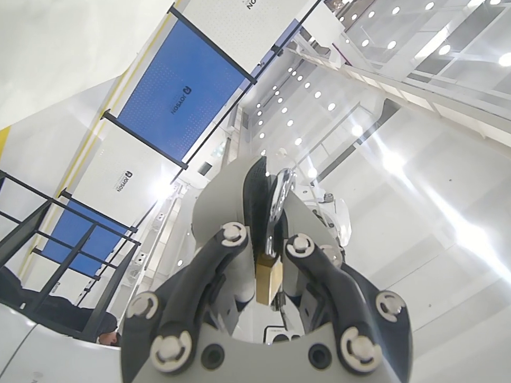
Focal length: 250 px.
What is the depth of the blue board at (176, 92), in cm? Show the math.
Physical size ≈ 98.3 cm
Edge pixels: (146, 69), (211, 119)
Size in pixels = √((211 − 146)² + (119 − 69)²) = 82 px
Distance from the camera = focal length × physical size ÷ size in pixels = 250 × 98.3 ÷ 82 = 299.7 cm
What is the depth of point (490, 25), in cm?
669.0
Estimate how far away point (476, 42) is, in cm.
692.3
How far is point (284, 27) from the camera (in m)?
2.829
